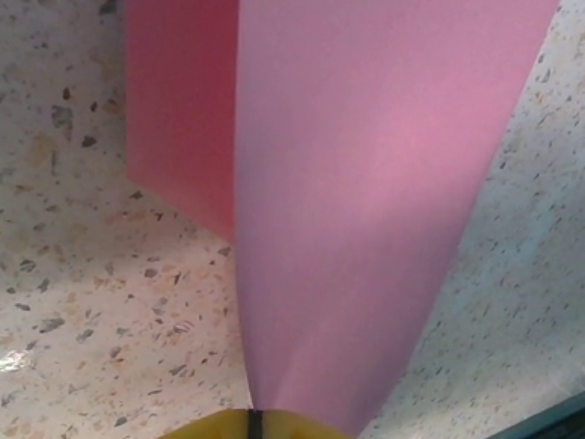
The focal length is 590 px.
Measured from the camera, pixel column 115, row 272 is 107 mm away.
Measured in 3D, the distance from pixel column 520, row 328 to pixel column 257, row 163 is 202 mm.
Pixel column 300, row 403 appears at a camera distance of 148 mm.
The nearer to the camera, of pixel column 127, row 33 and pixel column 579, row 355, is pixel column 127, row 33.
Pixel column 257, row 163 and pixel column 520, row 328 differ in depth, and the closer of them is pixel column 257, row 163.
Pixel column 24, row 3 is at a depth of 73 mm.
